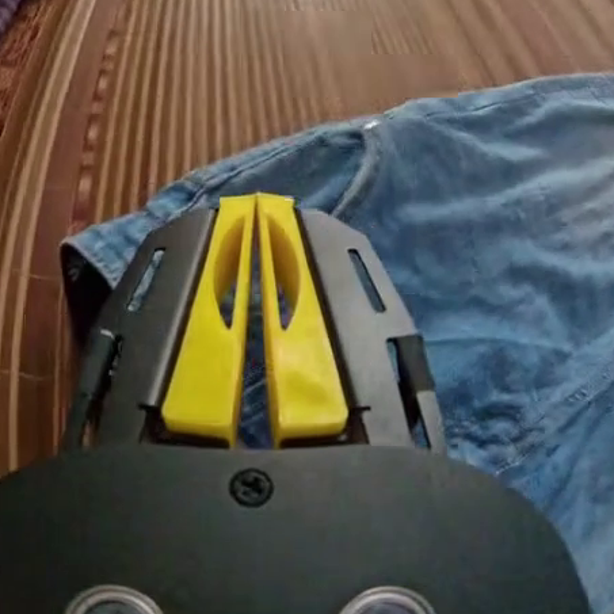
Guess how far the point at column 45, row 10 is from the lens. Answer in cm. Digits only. 29.7
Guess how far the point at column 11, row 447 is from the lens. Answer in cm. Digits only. 23.4
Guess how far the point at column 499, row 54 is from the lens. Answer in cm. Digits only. 50.0
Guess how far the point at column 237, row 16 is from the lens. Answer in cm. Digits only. 37.1
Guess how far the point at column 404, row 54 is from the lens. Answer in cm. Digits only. 43.4
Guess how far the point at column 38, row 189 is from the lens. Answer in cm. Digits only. 27.1
